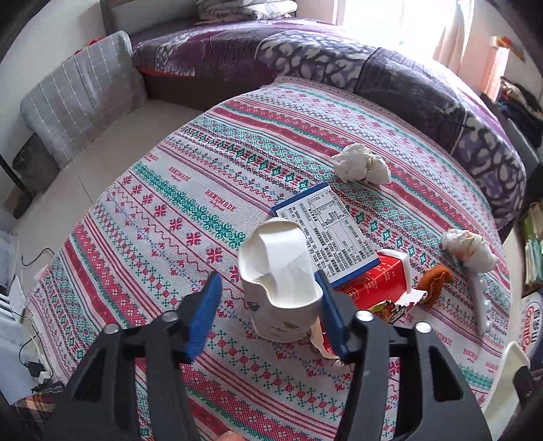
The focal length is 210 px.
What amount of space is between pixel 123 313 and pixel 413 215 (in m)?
0.330

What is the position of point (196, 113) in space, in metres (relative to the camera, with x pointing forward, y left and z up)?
(0.782, 0.308, 0.483)

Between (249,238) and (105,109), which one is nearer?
(249,238)

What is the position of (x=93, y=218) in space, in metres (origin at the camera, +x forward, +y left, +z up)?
(0.202, 0.225, 0.008)

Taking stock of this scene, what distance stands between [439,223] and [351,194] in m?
0.130

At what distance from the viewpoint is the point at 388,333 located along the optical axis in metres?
0.061

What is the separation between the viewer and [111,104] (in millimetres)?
741

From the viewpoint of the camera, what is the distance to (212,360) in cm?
13.7

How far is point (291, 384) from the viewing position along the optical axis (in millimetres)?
128

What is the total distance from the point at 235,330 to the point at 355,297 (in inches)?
3.79

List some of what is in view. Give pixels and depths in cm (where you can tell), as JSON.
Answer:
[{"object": "crushed white paper cup", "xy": [280, 285], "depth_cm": 9.7}, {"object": "grey cushion", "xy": [81, 98]}, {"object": "patterned tablecloth", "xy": [190, 210], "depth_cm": 20.7}, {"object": "blue-edged box", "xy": [328, 234], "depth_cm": 15.4}, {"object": "orange peel", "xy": [434, 280], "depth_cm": 14.6}, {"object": "red snack wrapper", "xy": [377, 285], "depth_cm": 13.1}]

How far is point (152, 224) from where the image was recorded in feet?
0.652

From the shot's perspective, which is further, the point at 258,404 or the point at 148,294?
the point at 148,294

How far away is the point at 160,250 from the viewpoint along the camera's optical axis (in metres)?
0.184

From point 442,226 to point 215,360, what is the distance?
289 mm

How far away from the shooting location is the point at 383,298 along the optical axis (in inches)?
5.21

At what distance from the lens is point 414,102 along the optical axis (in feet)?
0.990

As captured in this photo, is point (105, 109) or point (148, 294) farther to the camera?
point (105, 109)
